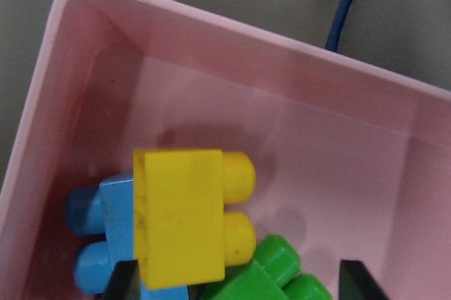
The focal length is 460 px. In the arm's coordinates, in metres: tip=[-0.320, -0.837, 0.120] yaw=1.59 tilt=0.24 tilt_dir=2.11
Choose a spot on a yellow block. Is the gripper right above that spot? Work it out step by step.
Yellow block: pixel (188, 239)
Spot straight below the gripper: (210, 233)
Offset right in the image ≈ -0.011 m
Offset up in the image ≈ -0.002 m
Image right, in the arm's axes = (cos(yaw), sin(yaw)) = (cos(1.59), sin(1.59)) = (-0.019, 1.000)
Image up, in the arm's axes = (-sin(yaw), cos(yaw)) = (-1.000, -0.019)
Move = offset right × image right + offset up × image up = -0.011 × (-0.019, 1.000) + (-0.002) × (-1.000, -0.019) = (0.002, -0.011) m
New position = tip + move = (-0.320, -0.837) + (0.002, -0.011) = (-0.318, -0.848) m
Distance to move = √(0.002² + (-0.011)²) = 0.011 m
Lined up (within 0.02 m)? 0.011 < 0.02, so yes
